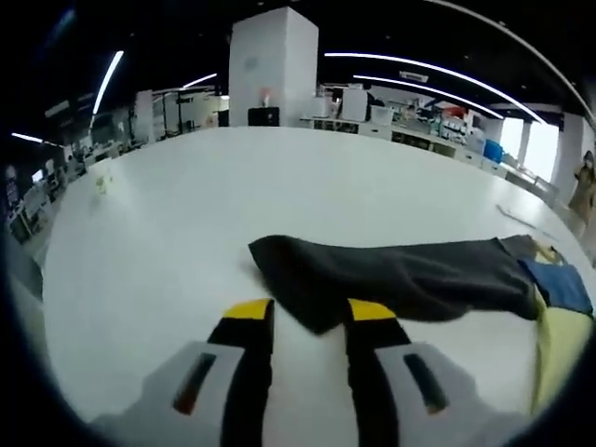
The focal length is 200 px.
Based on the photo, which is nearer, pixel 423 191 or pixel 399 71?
pixel 423 191

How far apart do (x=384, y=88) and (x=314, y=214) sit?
6.699 m

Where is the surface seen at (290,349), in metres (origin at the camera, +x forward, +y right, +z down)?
(0.104, -0.011, 0.081)

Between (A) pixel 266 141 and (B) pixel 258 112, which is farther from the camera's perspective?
(B) pixel 258 112

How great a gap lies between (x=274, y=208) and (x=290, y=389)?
0.688 ft

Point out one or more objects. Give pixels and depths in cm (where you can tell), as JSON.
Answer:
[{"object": "blue panel", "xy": [563, 284]}, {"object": "sleeve", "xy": [400, 279], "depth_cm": 13.6}]

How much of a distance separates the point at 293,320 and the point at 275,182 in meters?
0.247

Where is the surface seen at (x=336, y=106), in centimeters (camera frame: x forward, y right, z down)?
(210.9, 36.2, -139.7)

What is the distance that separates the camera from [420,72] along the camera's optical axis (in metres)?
3.717

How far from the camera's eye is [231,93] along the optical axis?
2182 mm

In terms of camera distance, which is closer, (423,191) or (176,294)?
(176,294)

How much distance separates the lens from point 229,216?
0.233m

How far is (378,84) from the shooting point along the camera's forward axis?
191.08 inches

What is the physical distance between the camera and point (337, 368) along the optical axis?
9.3 centimetres

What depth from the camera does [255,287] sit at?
5.73 inches

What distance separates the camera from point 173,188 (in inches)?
12.25

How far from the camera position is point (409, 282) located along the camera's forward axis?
135 mm

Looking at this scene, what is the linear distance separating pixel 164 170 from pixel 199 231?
36.5 cm
